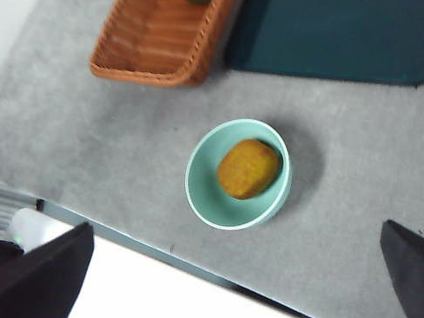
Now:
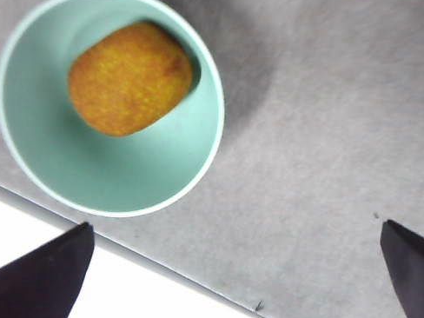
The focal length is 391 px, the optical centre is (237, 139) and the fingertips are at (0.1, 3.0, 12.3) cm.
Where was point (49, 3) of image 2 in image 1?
[215, 129]
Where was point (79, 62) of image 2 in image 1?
[223, 161]
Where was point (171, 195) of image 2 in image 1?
[254, 218]
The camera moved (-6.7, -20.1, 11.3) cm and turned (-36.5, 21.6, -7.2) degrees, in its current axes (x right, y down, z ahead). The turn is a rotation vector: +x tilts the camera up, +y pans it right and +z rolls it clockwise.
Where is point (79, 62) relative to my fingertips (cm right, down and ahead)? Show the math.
Same point in image 1: (223, 161)
Lens distortion: small
Corrected for the turn = (223, 161) rotated by (36.5, -21.6, 7.2) degrees = (56, -149)
Parallax in y = -149 − 62 = -211 px
Pixels from centre = -149 − 139 = -288 px
Depth = (focal length × move down − pixels from centre × move ahead) / parallax = (391 × (-20.1) − (-288) × 11.3) / (-211) = (-7859.1 − (-3254.4)) / (-211) = -4604.7 / (-211) = 21.8 cm
Right of the camera = (x − centre x) × depth / focal length = (79 − 237) × 21.8 / 391 = -8.8 cm
Down from the camera = (y − centre y) × depth / focal length = (62 − 139) × 21.8 / 391 = -4.3 cm
From the fingertips = (right, down, depth) − fingertips = (-8.8, -4.3, 21.8) − (0.1, 3.0, 12.3) = (-8.9, -7.3, 9.5) cm
Is that point where the fingertips would close? no
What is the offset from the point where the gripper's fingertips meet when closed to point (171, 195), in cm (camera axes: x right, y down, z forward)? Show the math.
Same point in image 1: (254, 218)
Lens distortion: small
Corrected for the turn = (254, 218) rotated by (36.5, -21.6, 7.2) degrees = (97, -59)
Parallax in y = -59 − 195 = -254 px
Pixels from centre = -59 − 139 = -198 px
Depth = (focal length × move down − pixels from centre × move ahead) / parallax = (391 × (-20.1) − (-198) × 11.3) / (-254) = (-7859.1 − (-2237.4)) / (-254) = -5621.7 / (-254) = 22.1 cm
Right of the camera = (x − centre x) × depth / focal length = (171 − 237) × 22.1 / 391 = -3.7 cm
Down from the camera = (y − centre y) × depth / focal length = (195 − 139) × 22.1 / 391 = 3.2 cm
From the fingertips = (right, down, depth) − fingertips = (-3.7, 3.2, 22.1) − (0.1, 3.0, 12.3) = (-3.8, 0.2, 9.8) cm
Is that point where the fingertips would close? no
